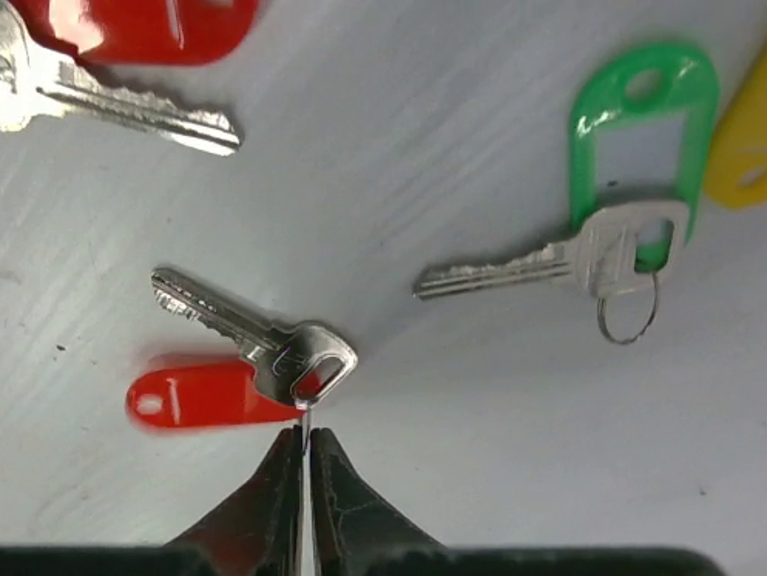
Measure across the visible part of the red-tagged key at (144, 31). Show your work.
Real span: about 3.2 cm
Edges: (30, 31), (247, 31)
Span in the image = 247 - 30 = 217 px
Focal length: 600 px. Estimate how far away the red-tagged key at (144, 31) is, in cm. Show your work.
Distance from the camera = focal length * real span / span in the image = 600 * 3.2 / 217 = 8.8 cm
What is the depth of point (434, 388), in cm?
16.0
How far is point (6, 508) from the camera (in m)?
0.211
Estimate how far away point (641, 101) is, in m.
0.097
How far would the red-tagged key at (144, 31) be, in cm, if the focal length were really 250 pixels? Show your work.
Distance from the camera = focal length * real span / span in the image = 250 * 3.2 / 217 = 3.7 cm
